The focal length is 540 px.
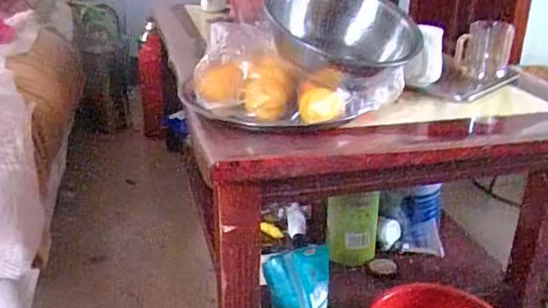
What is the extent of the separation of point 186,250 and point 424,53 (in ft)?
2.055

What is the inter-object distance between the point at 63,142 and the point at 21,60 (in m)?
0.232

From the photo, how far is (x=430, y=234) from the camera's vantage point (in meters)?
1.174

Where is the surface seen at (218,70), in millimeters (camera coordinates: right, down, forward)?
(-78, -119, 772)

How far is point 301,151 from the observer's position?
704 millimetres

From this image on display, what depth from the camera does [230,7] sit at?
5.508ft

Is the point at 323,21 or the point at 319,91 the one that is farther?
the point at 323,21

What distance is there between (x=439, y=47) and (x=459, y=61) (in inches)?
3.09

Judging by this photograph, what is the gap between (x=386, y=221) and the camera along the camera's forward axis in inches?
44.44

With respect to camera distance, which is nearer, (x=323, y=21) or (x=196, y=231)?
(x=323, y=21)

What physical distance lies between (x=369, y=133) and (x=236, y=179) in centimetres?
21.3

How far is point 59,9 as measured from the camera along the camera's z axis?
1781mm

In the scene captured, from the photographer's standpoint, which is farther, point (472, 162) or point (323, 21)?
point (323, 21)

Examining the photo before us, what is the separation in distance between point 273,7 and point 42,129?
578mm

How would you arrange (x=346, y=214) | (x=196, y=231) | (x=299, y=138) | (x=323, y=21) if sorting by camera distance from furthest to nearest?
(x=196, y=231) → (x=346, y=214) → (x=323, y=21) → (x=299, y=138)

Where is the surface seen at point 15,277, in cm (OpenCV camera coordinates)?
(-38.6, 18.5, 80.5)

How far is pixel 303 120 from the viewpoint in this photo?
75.0cm

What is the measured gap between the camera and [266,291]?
0.906 meters

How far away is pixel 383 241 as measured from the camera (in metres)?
1.130

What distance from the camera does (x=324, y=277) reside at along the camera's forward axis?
0.915 metres

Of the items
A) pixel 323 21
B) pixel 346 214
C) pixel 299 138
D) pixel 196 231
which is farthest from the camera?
pixel 196 231

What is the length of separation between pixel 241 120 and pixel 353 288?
0.502 metres

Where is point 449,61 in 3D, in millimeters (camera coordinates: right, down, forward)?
(334, -177, 1042)
